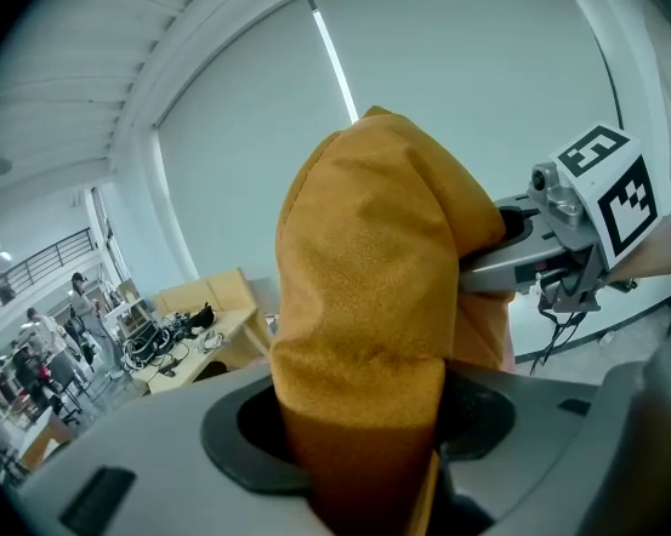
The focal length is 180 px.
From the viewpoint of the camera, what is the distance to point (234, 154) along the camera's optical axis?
3.361ft

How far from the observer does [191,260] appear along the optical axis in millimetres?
1503

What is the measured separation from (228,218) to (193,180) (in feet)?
1.543

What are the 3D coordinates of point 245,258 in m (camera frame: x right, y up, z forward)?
(-0.673, 0.069, 1.323)

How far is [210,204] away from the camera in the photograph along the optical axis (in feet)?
3.998

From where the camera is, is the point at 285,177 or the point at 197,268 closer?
the point at 285,177

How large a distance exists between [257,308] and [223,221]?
2.241ft

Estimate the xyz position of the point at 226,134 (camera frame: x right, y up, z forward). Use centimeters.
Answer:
(-73.8, 87.7, 97.9)

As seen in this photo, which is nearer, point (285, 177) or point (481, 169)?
point (481, 169)

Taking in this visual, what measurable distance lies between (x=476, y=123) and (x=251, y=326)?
5.668ft

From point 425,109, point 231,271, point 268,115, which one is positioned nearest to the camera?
point 425,109

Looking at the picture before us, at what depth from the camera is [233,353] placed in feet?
4.891

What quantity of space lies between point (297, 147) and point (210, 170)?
0.708 meters

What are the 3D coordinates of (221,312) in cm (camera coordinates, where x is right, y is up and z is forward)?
(-82.7, -31.4, 121.5)

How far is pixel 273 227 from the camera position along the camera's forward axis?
3.804ft

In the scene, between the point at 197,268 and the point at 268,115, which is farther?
the point at 197,268

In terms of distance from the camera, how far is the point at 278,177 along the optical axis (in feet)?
3.351

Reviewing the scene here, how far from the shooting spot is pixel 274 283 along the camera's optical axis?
4.404 ft

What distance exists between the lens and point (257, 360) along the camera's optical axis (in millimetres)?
1241

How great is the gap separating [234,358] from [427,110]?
2.250 metres

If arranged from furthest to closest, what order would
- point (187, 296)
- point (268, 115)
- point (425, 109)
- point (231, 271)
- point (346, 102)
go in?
point (187, 296)
point (231, 271)
point (268, 115)
point (346, 102)
point (425, 109)

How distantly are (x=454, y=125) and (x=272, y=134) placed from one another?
3.155 ft

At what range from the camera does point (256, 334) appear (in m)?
1.208
